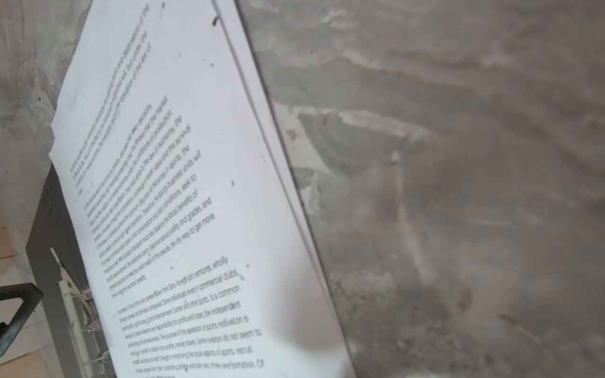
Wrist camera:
Work out how far the surface at (471,315) is from the camera's viewpoint. In inches, please. Number only. -> 2.8
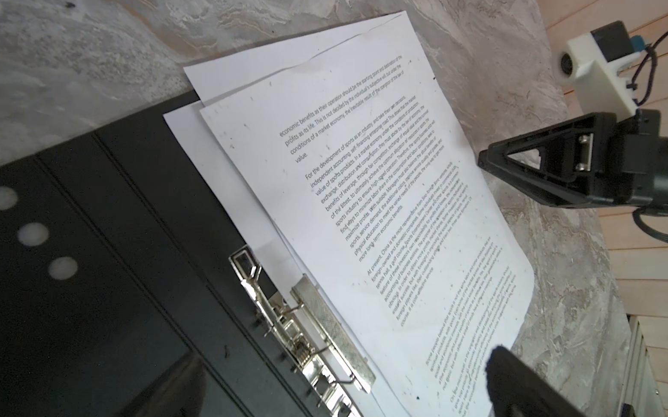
Work out how far the surface at (447,59) is from the camera's viewpoint. In inches, please. Number only. -> 11.7
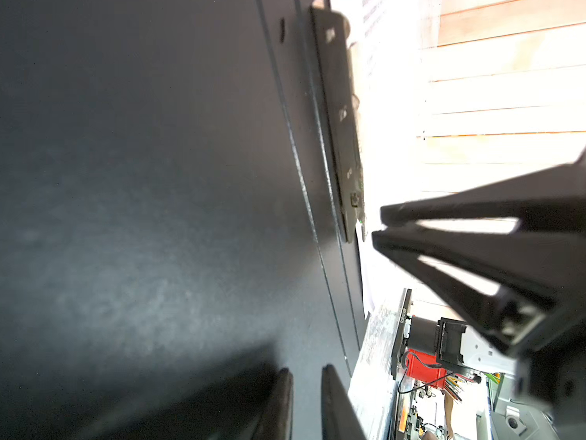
Work out how far the surface at (155,113) is from the camera's viewpoint. In inches, please. Number only. -> 1.8
